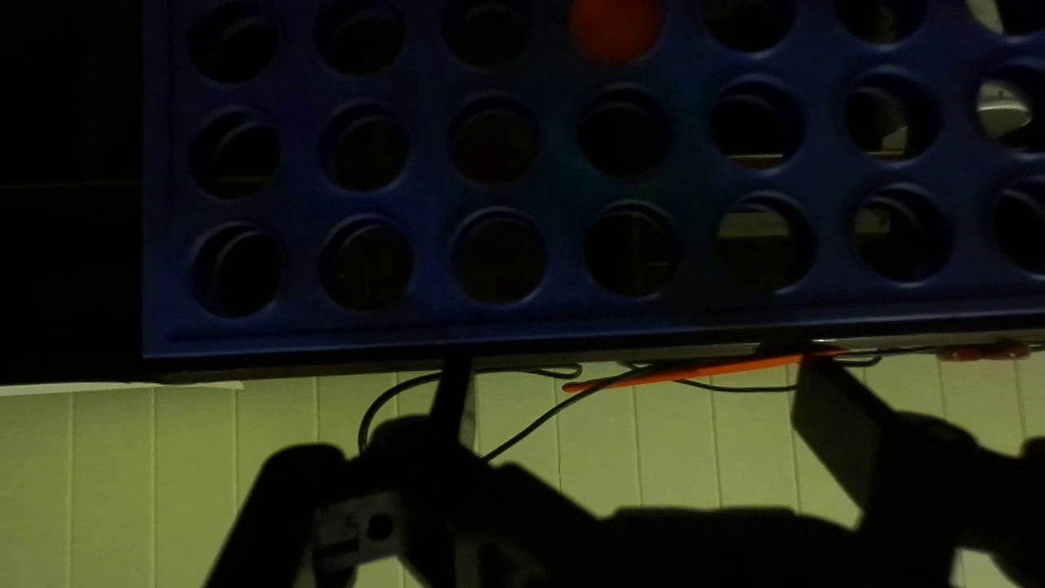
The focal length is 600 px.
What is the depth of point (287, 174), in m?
0.161
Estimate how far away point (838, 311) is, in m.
0.155
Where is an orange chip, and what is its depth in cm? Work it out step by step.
Position in the image: (615, 28)
Endpoints: (571, 32), (659, 32)
Size in pixels = 659 - 571 = 88 px
Actual size: about 2.4 cm
Depth = focal length * actual size / size in pixels = 600 * 2.4 / 88 = 16.4 cm
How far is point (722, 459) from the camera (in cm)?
62.0
